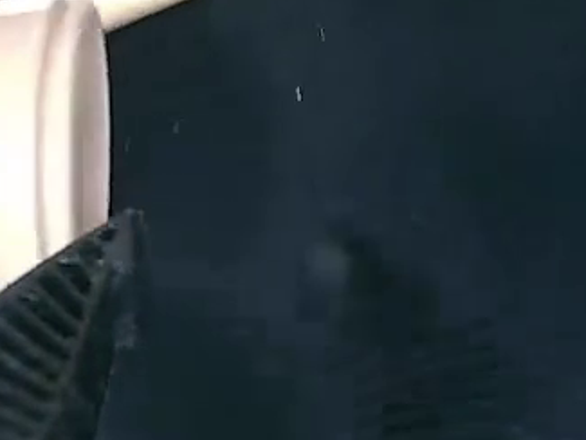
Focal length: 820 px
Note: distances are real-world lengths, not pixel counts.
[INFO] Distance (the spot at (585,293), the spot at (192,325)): 12.1 centimeters
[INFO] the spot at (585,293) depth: 26.9 centimeters
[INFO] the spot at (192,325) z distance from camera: 25.4 centimeters
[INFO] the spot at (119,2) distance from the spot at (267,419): 14.5 centimeters
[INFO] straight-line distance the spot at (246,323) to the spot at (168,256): 3.4 centimeters
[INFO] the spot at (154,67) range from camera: 21.3 centimeters
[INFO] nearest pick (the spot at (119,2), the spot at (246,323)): the spot at (119,2)
